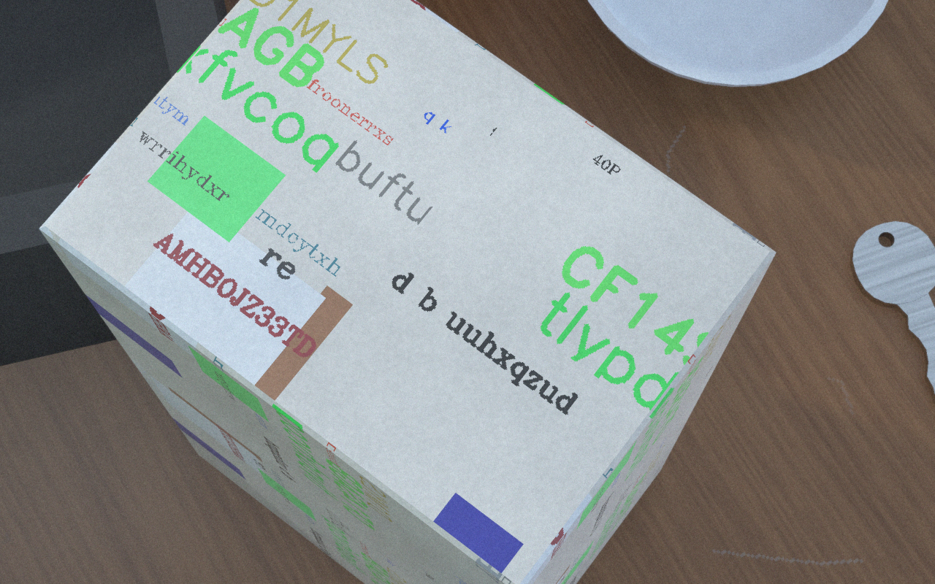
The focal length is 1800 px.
- Which is nearer to the camera, would you say: the key at (901, 280) or the surface at (485, 300)?
= surface at (485, 300)
- Hey, which is nearer the camera, the surface at (878, 479) or the surface at (291, 27)?
= surface at (291, 27)
- I'd like the distance from the camera to the surface at (46, 174). Give it in mm.
= 450
- What's the spatial distance between the key at (901, 280) and the surface at (93, 241) (mm)?
= 237
- distance camera the surface at (93, 241)
Give it in mm.
= 269
